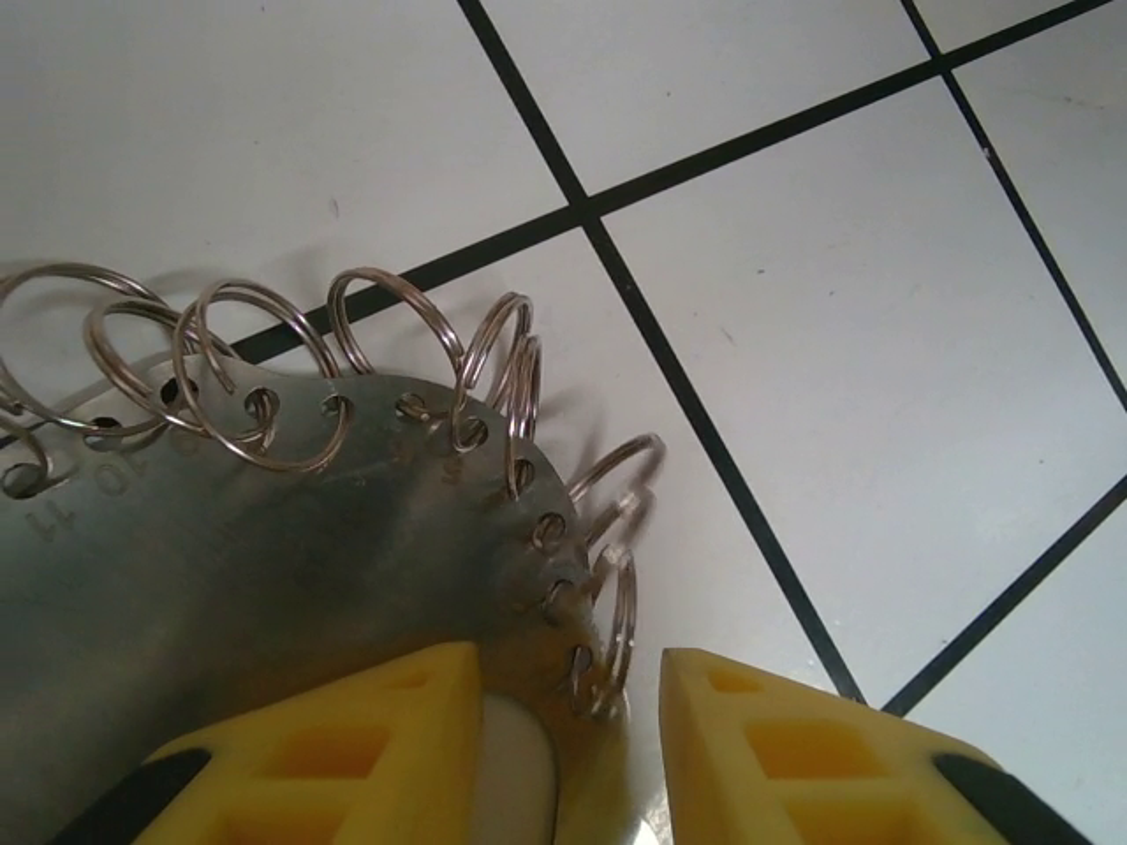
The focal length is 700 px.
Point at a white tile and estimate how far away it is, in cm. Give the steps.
Position in the image: (851, 291)
Edge pixels: (771, 151), (1009, 580)
Size in the image = √((1009 − 771)² + (580 − 151)²) = 491 px
True size ≈ 9.4 cm
Depth = focal length × true size / size in the image = 700 × 9.4 / 491 = 13.4 cm
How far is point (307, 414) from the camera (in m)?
0.095
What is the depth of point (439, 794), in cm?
6.8
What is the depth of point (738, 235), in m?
0.126
